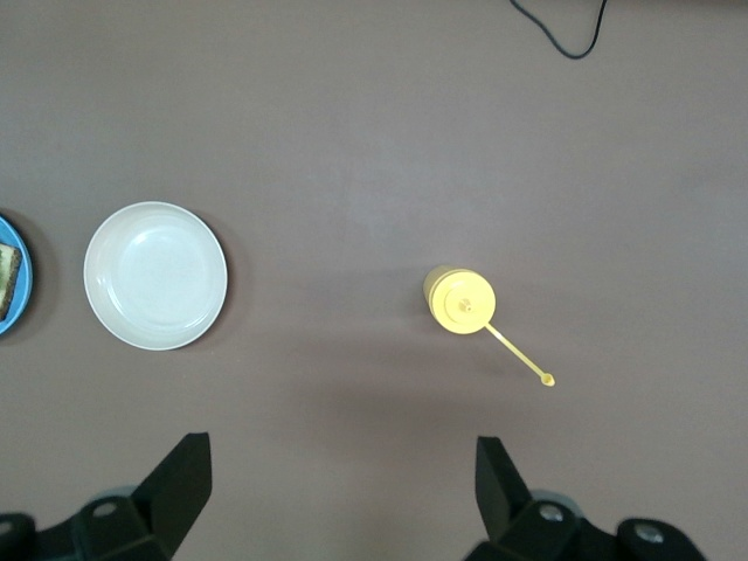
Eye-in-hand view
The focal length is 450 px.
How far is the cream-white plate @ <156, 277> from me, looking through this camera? 24.3in
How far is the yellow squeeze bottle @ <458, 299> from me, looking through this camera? 16.9in
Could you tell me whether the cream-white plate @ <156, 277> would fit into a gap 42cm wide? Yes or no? yes
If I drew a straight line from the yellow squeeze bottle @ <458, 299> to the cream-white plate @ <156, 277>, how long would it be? 16.7in
